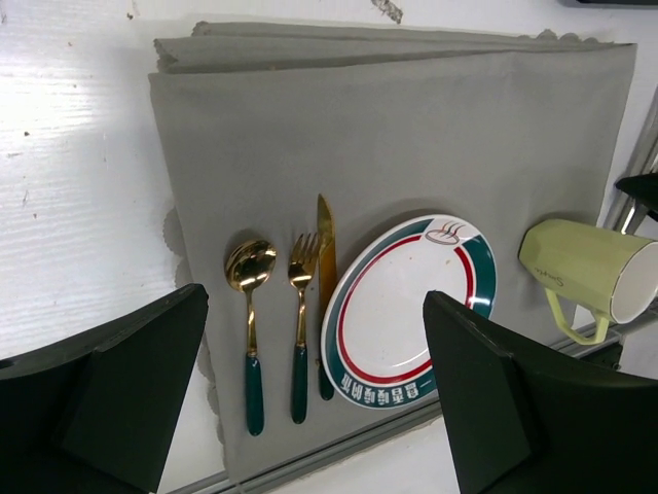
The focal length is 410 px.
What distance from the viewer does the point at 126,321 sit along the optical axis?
0.331ft

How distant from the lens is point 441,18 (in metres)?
0.318

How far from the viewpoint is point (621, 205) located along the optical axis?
20.64 inches

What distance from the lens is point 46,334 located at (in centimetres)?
26.0

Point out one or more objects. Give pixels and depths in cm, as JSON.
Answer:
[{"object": "gold spoon", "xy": [249, 310], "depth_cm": 31.4}, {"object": "plate", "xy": [396, 309], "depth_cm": 38.6}]

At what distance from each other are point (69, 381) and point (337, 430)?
1.243 feet

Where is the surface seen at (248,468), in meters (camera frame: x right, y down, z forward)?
(-0.074, 0.199, 0.367)

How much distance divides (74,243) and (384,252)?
0.229 m

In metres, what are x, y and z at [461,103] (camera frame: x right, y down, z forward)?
(0.111, -0.124, 0.338)

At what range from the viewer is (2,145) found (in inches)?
8.68

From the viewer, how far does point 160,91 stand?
0.760 ft

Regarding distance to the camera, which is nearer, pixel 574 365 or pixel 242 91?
pixel 574 365

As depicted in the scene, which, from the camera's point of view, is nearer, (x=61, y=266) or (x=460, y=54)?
(x=61, y=266)

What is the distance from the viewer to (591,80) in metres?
0.387

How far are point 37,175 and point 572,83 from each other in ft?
1.452

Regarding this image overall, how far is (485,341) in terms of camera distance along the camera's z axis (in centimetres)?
9.7

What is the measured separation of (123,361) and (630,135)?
0.594 m

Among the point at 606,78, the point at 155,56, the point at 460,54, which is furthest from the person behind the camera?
the point at 606,78
